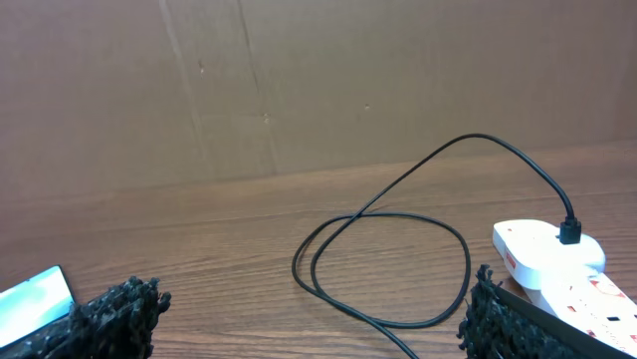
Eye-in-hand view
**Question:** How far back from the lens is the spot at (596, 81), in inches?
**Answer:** 20.7 inches

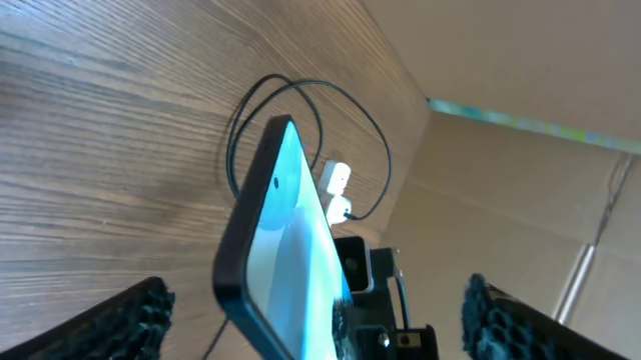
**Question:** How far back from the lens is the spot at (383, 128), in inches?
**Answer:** 28.8 inches

